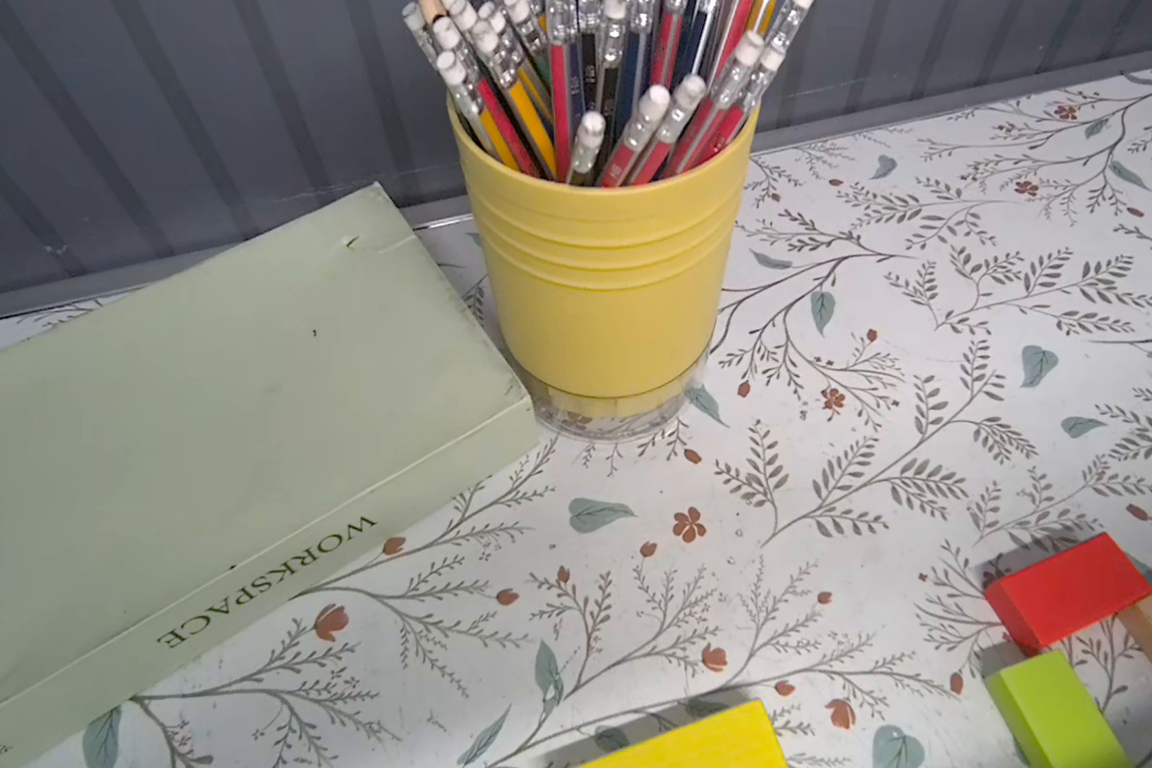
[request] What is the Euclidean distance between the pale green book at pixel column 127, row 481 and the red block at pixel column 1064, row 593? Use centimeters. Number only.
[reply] 41.6
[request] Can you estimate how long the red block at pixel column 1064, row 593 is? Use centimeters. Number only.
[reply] 6.5
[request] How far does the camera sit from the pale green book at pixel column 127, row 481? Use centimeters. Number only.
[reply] 30.0
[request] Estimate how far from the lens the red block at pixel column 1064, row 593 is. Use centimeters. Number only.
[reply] 29.2
